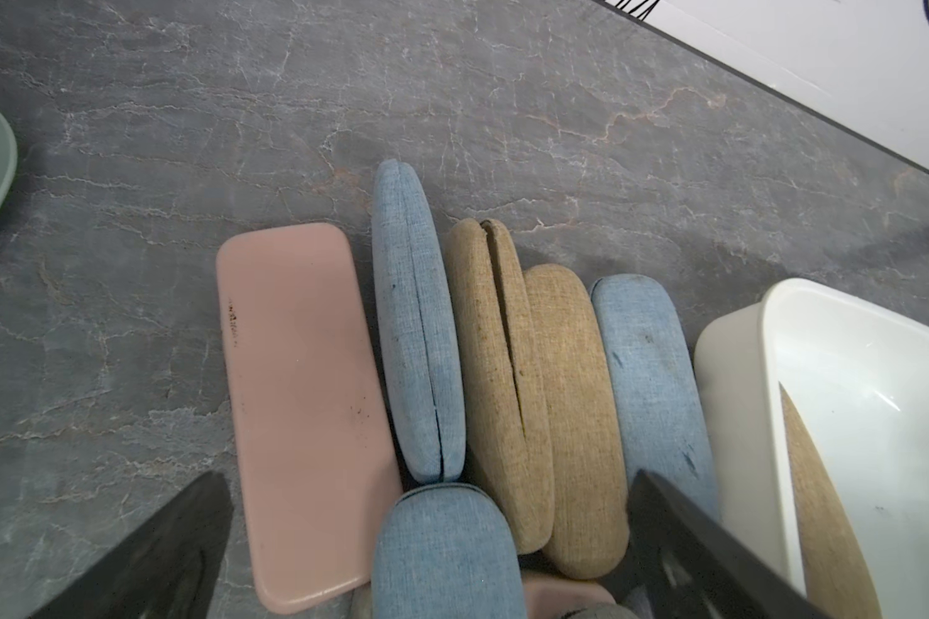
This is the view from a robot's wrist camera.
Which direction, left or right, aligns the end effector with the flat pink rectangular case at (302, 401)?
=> Left
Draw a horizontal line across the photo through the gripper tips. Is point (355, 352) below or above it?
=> Above
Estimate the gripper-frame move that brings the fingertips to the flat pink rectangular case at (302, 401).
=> 2.4 inches left, 2.5 inches down, 3.4 inches forward
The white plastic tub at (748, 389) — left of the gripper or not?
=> Nope
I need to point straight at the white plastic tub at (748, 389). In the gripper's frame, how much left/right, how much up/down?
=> 7.7 inches right, 4.0 inches down
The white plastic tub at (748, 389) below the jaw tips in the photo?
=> Nope
